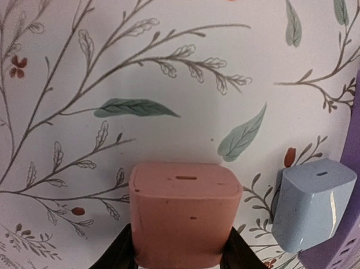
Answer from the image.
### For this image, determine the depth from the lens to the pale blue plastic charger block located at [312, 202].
7.2 cm

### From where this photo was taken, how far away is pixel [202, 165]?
8.7 cm

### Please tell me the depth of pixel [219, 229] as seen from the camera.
6.9 cm

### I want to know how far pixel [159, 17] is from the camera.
6.9 cm

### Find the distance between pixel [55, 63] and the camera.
7.0 cm

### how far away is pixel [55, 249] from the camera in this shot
9.9 cm

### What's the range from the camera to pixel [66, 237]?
9.7 cm

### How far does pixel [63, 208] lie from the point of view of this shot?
9.0 cm

